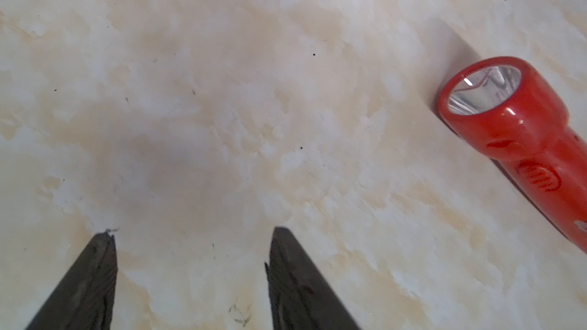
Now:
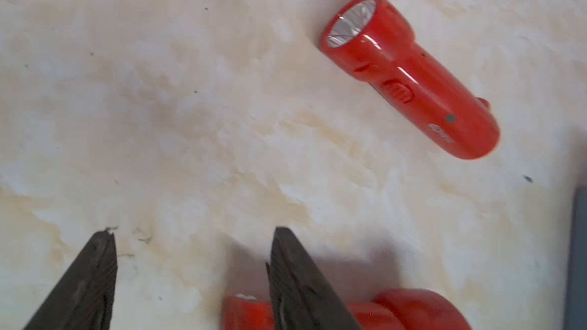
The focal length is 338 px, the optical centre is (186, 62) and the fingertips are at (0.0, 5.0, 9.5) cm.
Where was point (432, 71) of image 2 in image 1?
out of view
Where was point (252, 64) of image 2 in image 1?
[362, 122]
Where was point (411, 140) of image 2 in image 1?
[539, 233]
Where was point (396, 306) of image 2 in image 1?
out of view
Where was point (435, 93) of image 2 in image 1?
out of view
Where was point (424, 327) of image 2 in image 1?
out of view
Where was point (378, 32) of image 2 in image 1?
[524, 107]
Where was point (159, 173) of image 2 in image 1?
[259, 240]
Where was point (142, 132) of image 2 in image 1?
[242, 189]
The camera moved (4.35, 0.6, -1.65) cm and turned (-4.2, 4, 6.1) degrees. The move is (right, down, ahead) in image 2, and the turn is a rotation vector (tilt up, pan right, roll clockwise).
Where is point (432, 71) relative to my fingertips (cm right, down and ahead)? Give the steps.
In image 1: out of view, so can't triangulate
Depth: about 20.0 cm
Right of the camera = (x - centre x) * depth / focal length = (432 - 186) * 20.0 / 338 = 14.6 cm
Down from the camera = (y - centre y) * depth / focal length = (71 - 62) * 20.0 / 338 = 0.5 cm
From the fingertips = (right, down, depth) - fingertips = (14.6, 0.5, 20.0) - (0.0, 5.0, 9.5) = (14.6, -4.5, 10.5) cm
Between the fingers? no
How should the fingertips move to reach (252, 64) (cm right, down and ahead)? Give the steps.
In image 1: (362, 122)
Lens distortion: small
Corrected for the turn = (362, 122) rotated by (4.2, -4, -6.1) degrees = (336, 78)
Parallax in x = 336 - 252 = 84 px
Pixels from centre = 336 - 186 = 150 px
Depth = (focal length * move right - pixels from centre * move ahead) / parallax = (338 * 4.35 - 150 * (-1.65)) / 84 = (1470.3 - (-247.5)) / 84 = 1717.8 / 84 = 20.4 cm
Right of the camera = (x - centre x) * depth / focal length = (252 - 186) * 20.4 / 338 = 4.0 cm
Down from the camera = (y - centre y) * depth / focal length = (64 - 62) * 20.4 / 338 = 0.1 cm
From the fingertips = (right, down, depth) - fingertips = (4.0, 0.1, 20.4) - (0.0, 5.0, 9.5) = (4.0, -4.9, 10.9) cm
Between the fingers? no
